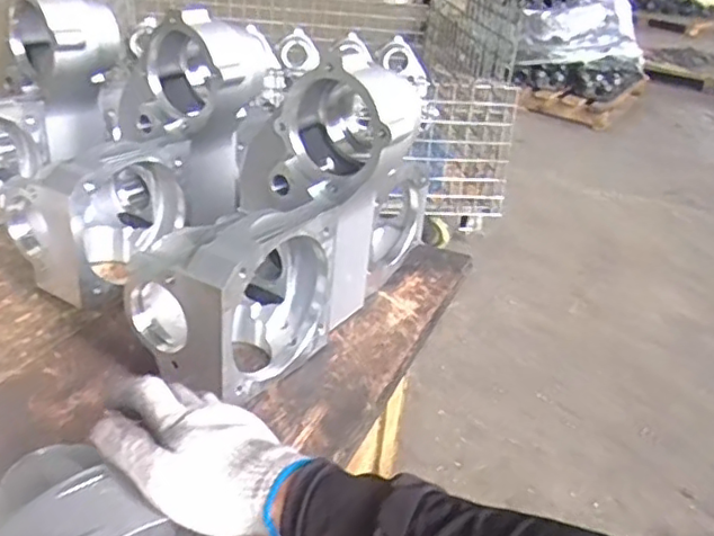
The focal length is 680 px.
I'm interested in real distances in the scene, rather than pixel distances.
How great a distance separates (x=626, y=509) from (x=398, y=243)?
29.68 inches

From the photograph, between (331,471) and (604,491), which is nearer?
(331,471)

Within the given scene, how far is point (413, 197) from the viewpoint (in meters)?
0.978

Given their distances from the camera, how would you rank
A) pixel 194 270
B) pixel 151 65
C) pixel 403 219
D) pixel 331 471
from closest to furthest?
pixel 331 471 → pixel 194 270 → pixel 151 65 → pixel 403 219

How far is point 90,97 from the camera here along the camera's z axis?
3.499ft

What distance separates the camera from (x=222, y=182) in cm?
101.2

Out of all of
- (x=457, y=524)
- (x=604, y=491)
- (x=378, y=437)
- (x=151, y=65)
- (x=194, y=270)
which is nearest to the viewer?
(x=457, y=524)

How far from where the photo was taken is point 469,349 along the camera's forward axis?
1722 millimetres

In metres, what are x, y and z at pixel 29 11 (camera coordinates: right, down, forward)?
(-0.472, -0.369, 0.981)

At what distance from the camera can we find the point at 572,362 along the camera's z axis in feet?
5.508

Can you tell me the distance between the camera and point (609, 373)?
1648 mm

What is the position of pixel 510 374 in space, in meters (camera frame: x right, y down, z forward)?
(0.370, 0.256, 1.637)

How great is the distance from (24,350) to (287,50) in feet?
6.732

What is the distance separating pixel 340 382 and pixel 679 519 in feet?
2.910

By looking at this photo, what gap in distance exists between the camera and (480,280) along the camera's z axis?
6.732 ft

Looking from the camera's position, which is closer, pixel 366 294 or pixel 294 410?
pixel 294 410

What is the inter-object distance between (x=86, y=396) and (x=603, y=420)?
1174mm

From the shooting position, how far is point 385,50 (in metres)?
2.703

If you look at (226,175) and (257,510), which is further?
(226,175)

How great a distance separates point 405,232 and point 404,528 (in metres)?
0.671

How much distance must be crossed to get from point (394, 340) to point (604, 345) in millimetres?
1103

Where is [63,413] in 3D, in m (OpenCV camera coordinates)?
(-0.298, 0.148, 0.690)

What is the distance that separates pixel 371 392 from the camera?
30.02 inches
